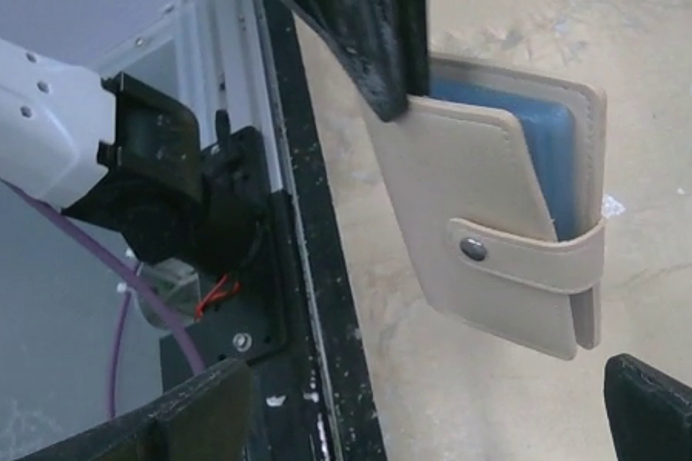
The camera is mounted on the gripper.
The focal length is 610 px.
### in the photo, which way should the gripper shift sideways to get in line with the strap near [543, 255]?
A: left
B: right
B

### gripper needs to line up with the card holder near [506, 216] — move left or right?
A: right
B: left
A

